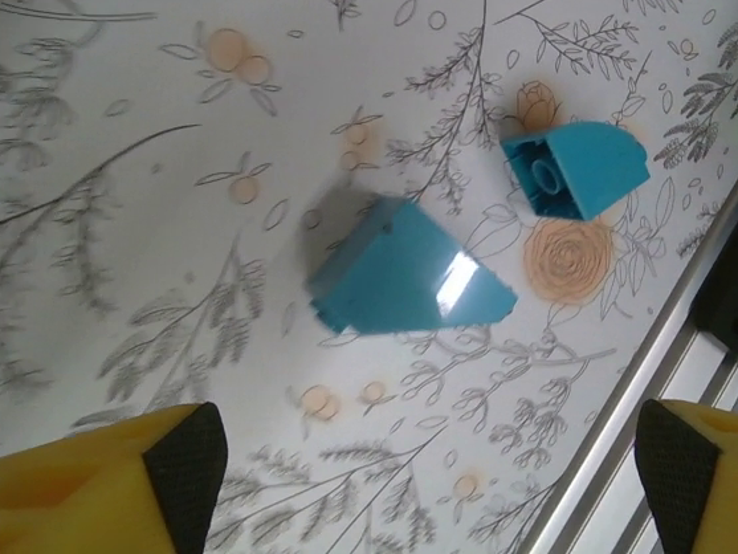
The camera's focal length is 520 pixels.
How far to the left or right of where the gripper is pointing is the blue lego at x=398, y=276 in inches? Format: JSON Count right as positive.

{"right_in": -0.3}

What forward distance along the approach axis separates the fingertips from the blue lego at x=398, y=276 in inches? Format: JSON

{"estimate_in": 2.3}

